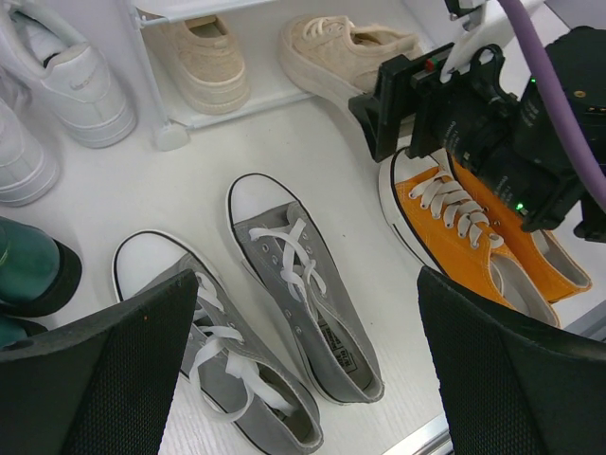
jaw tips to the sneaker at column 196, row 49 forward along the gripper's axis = 31.9 cm
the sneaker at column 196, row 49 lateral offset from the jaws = left: 11.7 cm
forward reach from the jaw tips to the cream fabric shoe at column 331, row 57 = 31.4 cm
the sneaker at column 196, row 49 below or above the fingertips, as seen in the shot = above
